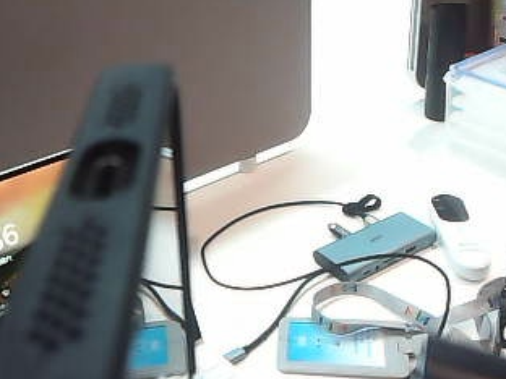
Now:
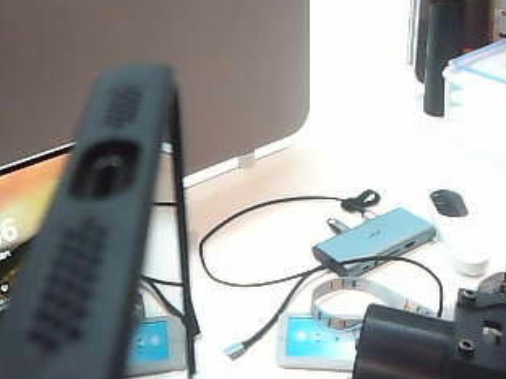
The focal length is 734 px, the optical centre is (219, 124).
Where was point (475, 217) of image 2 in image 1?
[476, 222]
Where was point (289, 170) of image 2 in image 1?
[290, 175]
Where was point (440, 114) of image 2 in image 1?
[441, 118]
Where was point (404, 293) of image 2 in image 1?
[406, 299]
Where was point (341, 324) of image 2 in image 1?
[342, 329]
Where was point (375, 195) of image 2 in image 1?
[376, 199]
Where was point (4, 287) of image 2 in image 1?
[5, 292]
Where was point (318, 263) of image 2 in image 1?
[319, 267]
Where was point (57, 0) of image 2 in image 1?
[59, 5]
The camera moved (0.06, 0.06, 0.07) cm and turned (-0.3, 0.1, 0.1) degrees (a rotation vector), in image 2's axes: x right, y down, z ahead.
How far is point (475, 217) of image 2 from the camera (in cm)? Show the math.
Match in image 1: (476, 222)
Lens distortion: small
Corrected for the turn = (476, 222) rotated by (0.3, -0.1, -0.1) degrees = (475, 218)
Disparity in y = 218 - 217 = 1 px, too small to triangulate
Depth ~ 80.0 cm
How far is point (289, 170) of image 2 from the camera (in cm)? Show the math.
Match in image 1: (290, 175)
Lens distortion: small
Corrected for the turn = (290, 175) rotated by (0.3, -0.1, -0.1) degrees = (289, 171)
Disparity in y = 171 - 170 = 1 px, too small to triangulate
Depth ~ 92.0 cm
